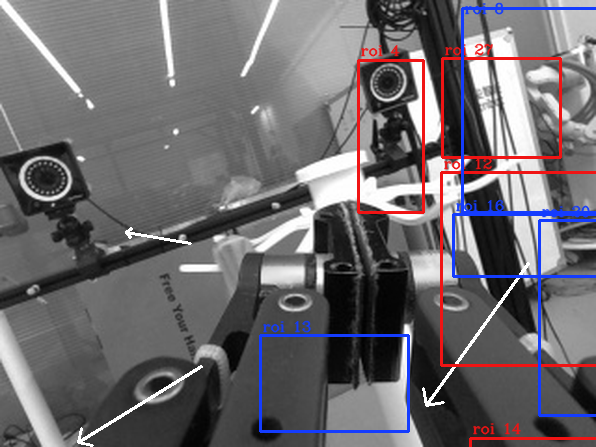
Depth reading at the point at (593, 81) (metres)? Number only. 2.28
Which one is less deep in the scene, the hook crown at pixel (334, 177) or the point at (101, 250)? hook crown at pixel (334, 177)
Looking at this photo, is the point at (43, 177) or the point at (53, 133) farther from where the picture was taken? point at (53, 133)
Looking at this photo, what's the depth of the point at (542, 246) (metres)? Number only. 2.10
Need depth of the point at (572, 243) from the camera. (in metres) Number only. 2.29
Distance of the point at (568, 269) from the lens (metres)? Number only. 2.29
